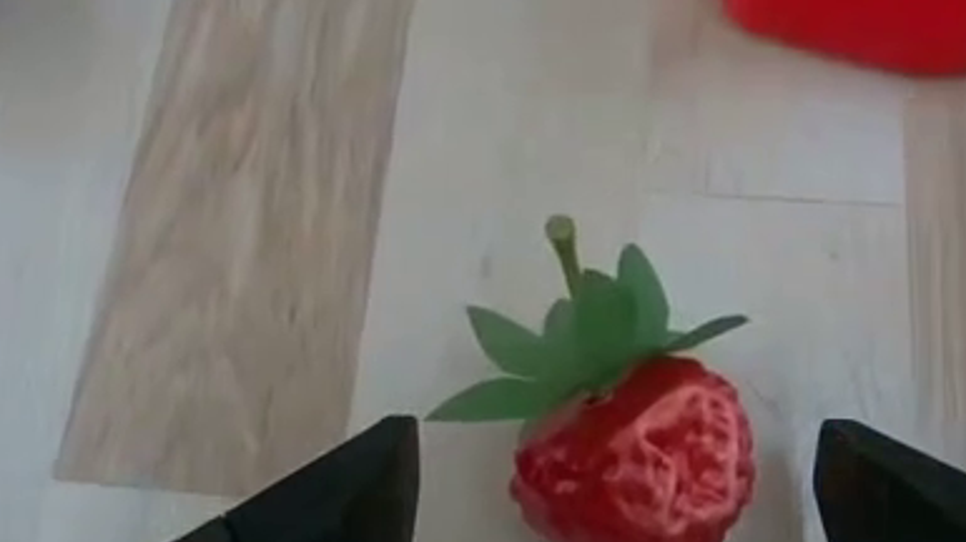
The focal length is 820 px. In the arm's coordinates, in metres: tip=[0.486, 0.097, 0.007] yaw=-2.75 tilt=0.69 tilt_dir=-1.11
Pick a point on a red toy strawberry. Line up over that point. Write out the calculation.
Red toy strawberry: pixel (633, 462)
Where the gripper would land: (621, 448)
Error right in the picture ≈ 0.002 m
Error up in the picture ≈ -0.003 m
Picture right, in the arm's axes = (cos(yaw), sin(yaw)) = (cos(-2.75), sin(-2.75)) = (-0.924, -0.382)
Picture up, in the arm's axes = (-sin(yaw), cos(yaw)) = (0.382, -0.924)
Move = error right · picture right + error up · picture up = 0.002 · (-0.924, -0.382) + (-0.003) · (0.382, -0.924) = (-0.003, 0.002) m
New position = tip + move = (0.486, 0.097) + (-0.003, 0.002) = (0.483, 0.099) m
Distance to move = √((-0.003)² + 0.002²) = 0.004 m
Already lined up (within 0.02 m)? 0.004 < 0.02, so yes
